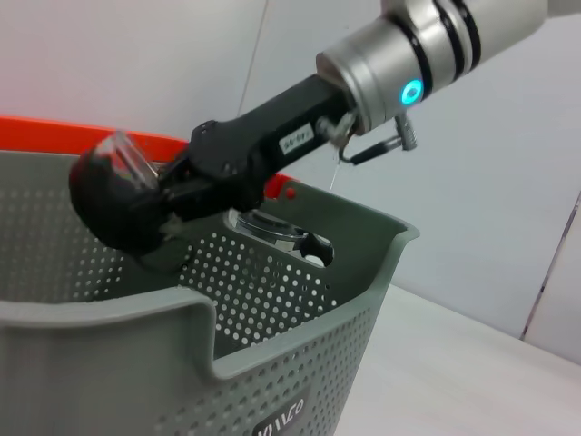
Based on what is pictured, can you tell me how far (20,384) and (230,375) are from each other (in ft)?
0.260

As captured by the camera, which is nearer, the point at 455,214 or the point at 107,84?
the point at 107,84

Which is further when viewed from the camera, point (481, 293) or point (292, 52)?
point (481, 293)

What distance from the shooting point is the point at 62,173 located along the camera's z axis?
0.424m

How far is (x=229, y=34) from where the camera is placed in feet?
1.984

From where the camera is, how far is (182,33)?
54.0 cm

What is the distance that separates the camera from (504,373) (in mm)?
719

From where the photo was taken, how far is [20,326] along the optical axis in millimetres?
135

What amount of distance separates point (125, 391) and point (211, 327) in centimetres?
3.2

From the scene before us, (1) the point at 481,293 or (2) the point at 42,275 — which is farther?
(1) the point at 481,293

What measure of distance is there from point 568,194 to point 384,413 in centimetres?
50.1

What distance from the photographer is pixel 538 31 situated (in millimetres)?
843

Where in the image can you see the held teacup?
(105, 187)

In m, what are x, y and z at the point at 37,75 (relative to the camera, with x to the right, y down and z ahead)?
(-0.188, -0.111, 0.426)

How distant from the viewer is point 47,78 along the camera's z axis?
43.4cm

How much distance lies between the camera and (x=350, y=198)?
3.304ft

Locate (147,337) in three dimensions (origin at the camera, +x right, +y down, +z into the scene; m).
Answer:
(-0.041, 0.035, 0.166)

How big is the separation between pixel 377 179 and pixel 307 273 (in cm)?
54.3
